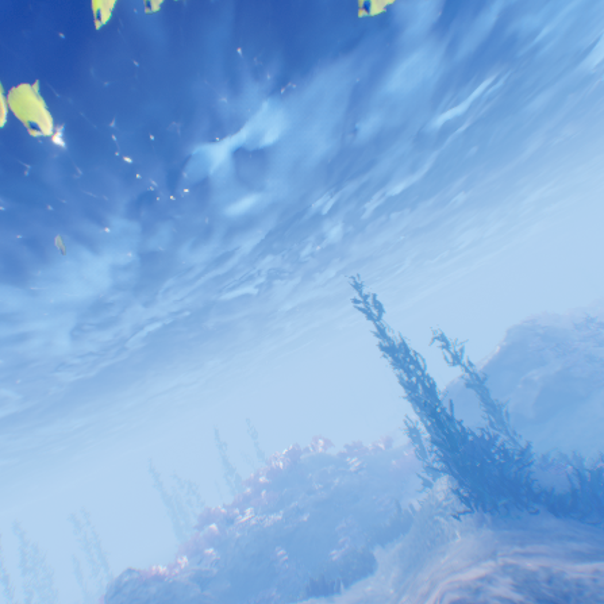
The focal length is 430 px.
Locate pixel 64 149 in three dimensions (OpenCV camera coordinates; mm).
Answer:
(-4962, -3187, 8653)

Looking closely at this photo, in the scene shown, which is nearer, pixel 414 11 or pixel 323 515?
pixel 414 11

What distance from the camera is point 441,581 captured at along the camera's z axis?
710cm

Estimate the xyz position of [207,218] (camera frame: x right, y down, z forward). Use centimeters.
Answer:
(-316, -279, 1406)

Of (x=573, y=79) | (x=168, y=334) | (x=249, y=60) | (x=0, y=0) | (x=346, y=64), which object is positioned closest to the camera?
(x=0, y=0)

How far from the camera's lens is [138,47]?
746 cm

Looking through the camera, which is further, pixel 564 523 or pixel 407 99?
pixel 407 99

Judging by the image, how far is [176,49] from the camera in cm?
787

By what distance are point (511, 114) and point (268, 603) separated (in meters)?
21.3

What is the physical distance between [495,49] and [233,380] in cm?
4355

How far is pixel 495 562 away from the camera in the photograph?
24.1ft

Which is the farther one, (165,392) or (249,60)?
(165,392)

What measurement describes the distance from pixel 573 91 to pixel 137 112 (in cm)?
1976

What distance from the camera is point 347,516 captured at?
64.3 ft

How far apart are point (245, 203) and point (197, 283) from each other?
564cm

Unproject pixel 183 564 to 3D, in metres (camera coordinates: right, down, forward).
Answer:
(-5.57, 12.11, 20.18)

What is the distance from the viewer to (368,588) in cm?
1354

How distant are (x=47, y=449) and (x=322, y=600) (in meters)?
31.8

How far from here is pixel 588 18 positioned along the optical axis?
1440 centimetres

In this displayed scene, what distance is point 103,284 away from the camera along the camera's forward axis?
1468cm

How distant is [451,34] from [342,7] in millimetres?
4264

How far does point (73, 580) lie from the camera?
6022cm

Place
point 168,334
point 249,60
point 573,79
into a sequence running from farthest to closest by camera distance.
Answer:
point 168,334, point 573,79, point 249,60
